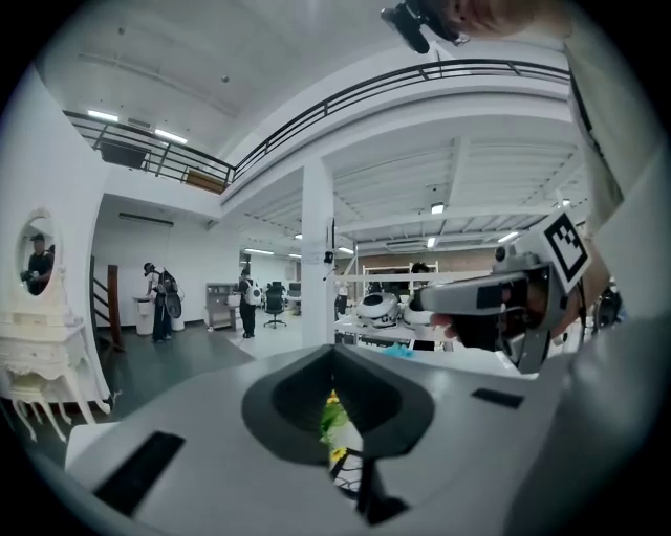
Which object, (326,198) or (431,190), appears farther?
(431,190)

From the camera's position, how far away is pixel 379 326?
1223 millimetres

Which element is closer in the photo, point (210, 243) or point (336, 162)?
point (336, 162)

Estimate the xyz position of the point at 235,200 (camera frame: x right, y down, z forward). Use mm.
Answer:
(-1787, -1190, 2402)

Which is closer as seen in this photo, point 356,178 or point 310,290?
point 310,290

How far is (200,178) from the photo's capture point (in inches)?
91.28

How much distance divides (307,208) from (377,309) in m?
1.11

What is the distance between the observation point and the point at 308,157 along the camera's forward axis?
1499 millimetres

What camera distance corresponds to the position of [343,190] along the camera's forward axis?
8.254 ft

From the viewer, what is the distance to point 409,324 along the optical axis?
1118 mm

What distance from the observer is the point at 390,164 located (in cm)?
183.7

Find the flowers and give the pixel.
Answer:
(331, 419)

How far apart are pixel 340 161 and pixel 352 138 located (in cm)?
30.0

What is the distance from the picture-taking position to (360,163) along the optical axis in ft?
6.03

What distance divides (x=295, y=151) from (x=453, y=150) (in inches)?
74.45

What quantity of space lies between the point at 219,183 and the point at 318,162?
2709mm

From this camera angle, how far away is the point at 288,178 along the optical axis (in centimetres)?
178.6

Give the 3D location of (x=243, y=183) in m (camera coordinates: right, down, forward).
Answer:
(-1.479, -1.343, 2.145)
